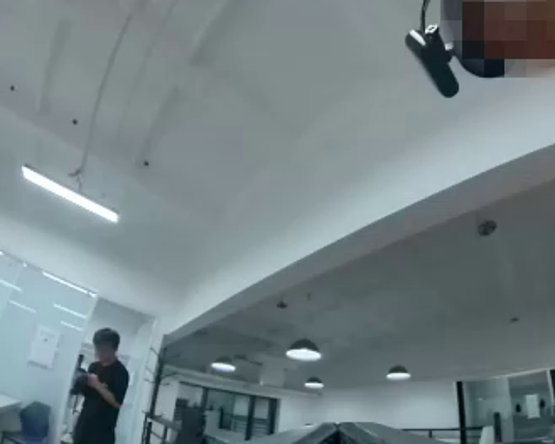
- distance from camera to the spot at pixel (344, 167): 190.6 cm
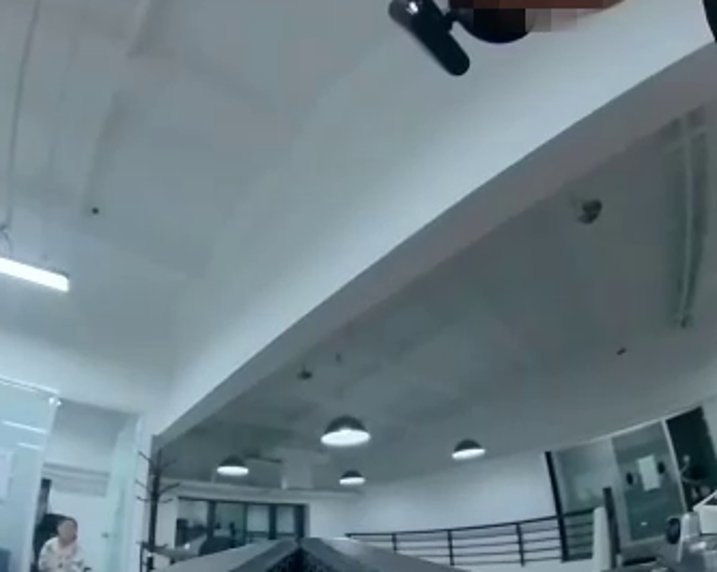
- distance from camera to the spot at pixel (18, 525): 130.1 cm
